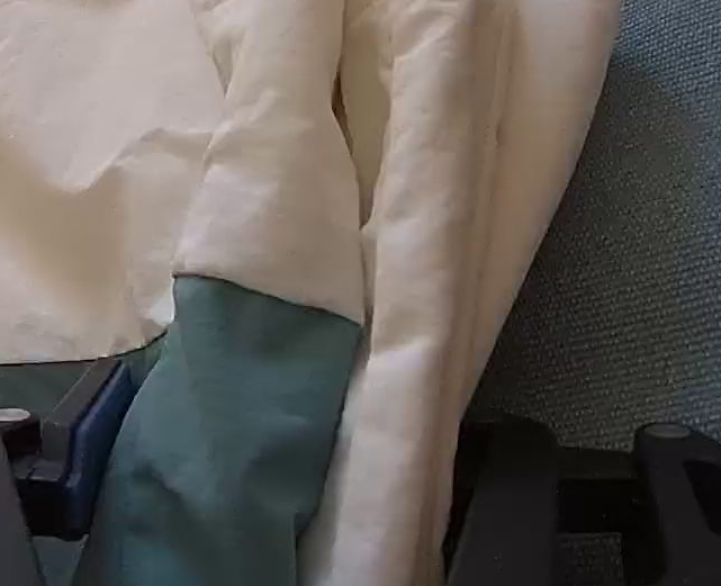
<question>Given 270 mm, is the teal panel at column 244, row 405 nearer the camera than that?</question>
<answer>yes</answer>
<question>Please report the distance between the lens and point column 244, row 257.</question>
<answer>115 mm</answer>
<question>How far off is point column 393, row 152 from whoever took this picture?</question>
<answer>118 mm</answer>
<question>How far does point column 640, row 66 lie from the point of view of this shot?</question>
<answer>163 mm</answer>
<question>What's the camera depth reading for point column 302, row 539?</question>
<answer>104 mm</answer>
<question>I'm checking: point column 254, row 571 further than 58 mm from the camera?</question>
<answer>yes</answer>
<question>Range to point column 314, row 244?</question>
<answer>116 mm</answer>
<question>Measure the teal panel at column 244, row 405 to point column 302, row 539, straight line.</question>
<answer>19 mm</answer>
